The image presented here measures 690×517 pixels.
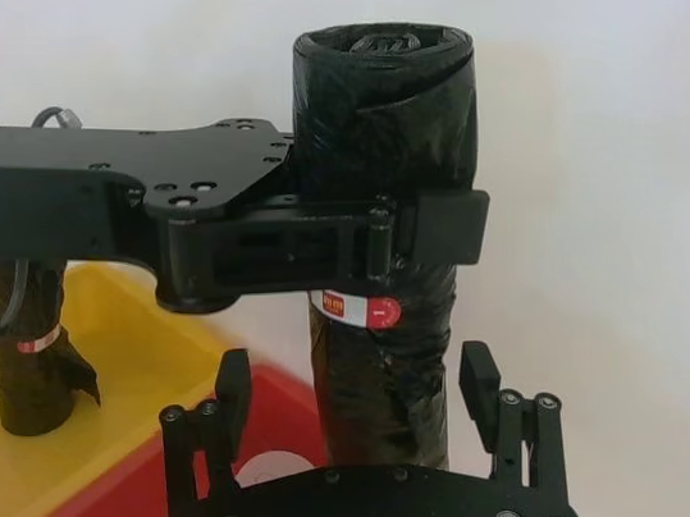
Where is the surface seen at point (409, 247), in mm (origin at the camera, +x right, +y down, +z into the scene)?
(15, -3, 122)

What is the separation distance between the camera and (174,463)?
131 millimetres

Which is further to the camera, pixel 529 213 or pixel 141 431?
pixel 141 431

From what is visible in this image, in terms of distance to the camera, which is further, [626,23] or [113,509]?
[113,509]

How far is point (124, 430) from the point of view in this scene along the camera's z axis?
0.367 m

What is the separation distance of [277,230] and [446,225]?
0.040 m

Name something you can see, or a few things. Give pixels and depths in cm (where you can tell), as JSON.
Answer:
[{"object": "garbage bag", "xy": [384, 110], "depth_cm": 10.6}, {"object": "red-and-white label band", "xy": [356, 310]}]

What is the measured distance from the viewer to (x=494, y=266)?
0.255 m

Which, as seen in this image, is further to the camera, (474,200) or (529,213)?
(529,213)

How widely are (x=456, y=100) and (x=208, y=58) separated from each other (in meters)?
0.249

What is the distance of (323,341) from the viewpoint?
0.498ft

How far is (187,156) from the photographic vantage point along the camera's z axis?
12.9 cm

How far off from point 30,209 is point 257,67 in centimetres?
20.3

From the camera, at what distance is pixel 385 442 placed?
164 millimetres

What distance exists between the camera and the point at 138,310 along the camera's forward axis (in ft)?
1.310

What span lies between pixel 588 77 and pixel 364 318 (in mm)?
147

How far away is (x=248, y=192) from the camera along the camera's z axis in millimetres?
111

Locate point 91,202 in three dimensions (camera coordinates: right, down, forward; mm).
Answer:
(-61, -13, 118)
